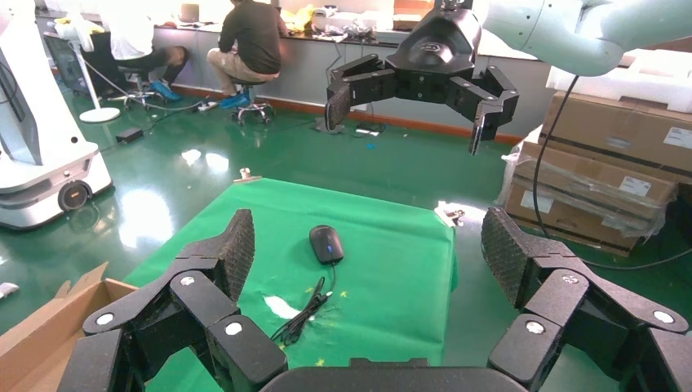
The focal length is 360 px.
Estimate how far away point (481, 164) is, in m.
2.626
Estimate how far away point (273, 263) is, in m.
0.711
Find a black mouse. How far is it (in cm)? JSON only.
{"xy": [327, 243], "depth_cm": 72.4}
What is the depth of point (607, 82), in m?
1.601
